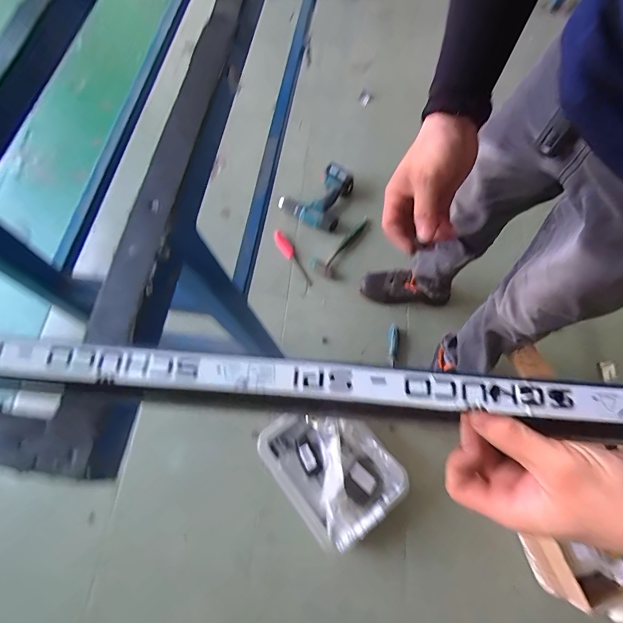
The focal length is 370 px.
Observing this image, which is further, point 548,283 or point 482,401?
point 548,283

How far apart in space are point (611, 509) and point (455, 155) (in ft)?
1.004

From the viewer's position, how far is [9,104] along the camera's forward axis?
562mm

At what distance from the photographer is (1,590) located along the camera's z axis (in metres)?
0.965

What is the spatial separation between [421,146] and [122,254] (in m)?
0.331

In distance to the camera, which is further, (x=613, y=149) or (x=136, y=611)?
(x=136, y=611)

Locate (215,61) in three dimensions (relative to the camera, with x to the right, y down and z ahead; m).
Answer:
(-0.129, -0.335, 0.492)

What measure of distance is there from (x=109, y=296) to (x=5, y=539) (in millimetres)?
1095

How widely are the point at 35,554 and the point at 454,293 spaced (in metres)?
1.436

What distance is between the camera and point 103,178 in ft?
2.568

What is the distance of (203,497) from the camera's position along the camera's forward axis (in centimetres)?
122.0

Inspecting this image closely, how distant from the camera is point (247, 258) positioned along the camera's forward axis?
2.258 feet

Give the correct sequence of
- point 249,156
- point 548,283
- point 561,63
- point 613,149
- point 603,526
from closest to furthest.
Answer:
1. point 603,526
2. point 613,149
3. point 561,63
4. point 548,283
5. point 249,156

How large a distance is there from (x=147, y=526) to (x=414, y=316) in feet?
3.482

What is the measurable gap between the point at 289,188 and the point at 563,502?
1313mm

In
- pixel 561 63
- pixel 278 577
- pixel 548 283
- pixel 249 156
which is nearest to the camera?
pixel 561 63

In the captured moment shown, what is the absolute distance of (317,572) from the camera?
1048mm

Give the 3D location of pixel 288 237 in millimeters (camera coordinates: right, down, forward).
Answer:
(-83, -267, 1323)

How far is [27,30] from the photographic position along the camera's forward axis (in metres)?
0.517

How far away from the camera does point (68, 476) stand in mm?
311

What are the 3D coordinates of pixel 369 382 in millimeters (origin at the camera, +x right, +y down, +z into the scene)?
(41, 50, 258)

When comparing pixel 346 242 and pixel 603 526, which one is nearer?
pixel 603 526

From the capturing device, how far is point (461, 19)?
37.0cm
